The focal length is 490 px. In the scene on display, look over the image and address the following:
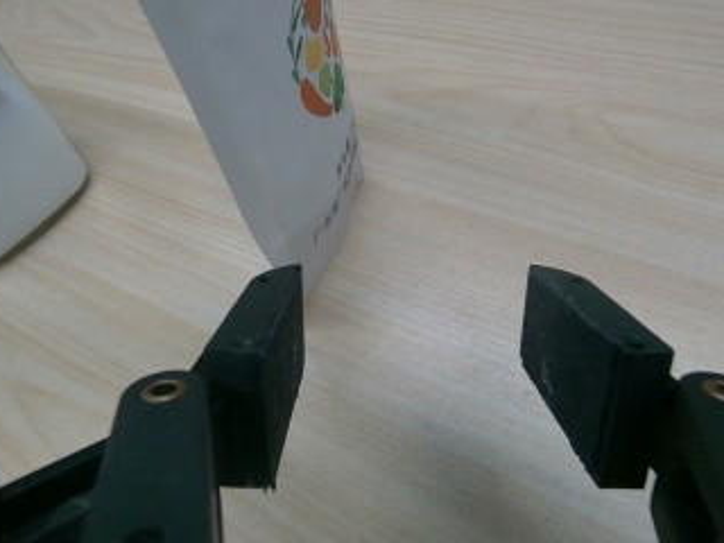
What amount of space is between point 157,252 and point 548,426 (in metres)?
0.14

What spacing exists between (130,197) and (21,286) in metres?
0.05

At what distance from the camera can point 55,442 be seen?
5.56 inches

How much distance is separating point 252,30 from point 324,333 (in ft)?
0.29

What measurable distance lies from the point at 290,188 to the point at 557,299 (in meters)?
0.07

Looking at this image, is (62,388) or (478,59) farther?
(478,59)

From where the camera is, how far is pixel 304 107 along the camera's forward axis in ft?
0.40

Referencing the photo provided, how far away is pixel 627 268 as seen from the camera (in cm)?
15.3

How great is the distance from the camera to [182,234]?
0.611 feet

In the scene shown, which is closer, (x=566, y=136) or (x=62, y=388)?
(x=62, y=388)

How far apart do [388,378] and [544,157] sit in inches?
4.23

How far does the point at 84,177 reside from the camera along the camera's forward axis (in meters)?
0.21

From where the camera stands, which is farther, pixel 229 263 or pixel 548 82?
pixel 548 82

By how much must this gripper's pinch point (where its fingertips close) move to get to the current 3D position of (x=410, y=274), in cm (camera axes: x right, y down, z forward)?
(0.5, -0.5, 4.9)

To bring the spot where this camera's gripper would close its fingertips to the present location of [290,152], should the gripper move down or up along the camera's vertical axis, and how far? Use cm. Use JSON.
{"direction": "up", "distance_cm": 3.5}

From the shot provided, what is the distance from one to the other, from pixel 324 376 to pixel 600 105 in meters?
0.16

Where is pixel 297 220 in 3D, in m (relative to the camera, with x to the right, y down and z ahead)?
(-0.017, -0.014, 0.132)

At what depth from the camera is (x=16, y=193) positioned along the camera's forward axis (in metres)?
0.18

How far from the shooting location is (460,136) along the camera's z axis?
199 millimetres

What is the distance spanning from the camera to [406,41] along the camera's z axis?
248mm

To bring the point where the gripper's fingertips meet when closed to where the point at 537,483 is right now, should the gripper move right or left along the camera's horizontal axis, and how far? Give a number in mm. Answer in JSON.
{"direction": "right", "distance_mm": 32}

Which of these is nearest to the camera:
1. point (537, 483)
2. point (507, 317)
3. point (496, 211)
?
point (537, 483)

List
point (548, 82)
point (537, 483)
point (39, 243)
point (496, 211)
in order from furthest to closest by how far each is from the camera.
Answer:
point (548, 82) > point (39, 243) > point (496, 211) > point (537, 483)

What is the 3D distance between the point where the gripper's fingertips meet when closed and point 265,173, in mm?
44

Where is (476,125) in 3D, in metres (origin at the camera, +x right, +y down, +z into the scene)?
(0.047, -0.060, 0.202)

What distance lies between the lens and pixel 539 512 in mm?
115

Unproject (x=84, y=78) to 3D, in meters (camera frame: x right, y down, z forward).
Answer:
(-0.150, -0.105, 0.268)
